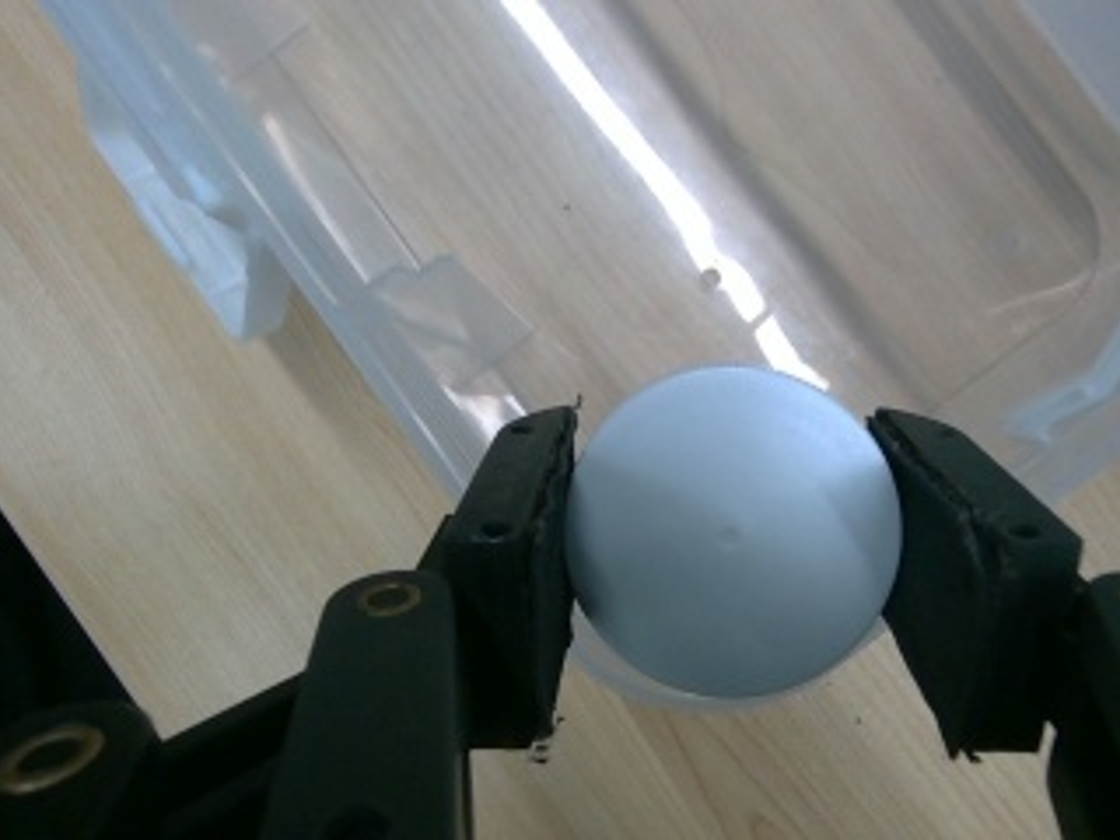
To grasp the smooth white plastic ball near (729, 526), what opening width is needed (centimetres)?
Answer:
3.7 centimetres
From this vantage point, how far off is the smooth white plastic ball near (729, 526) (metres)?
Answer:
0.082 metres
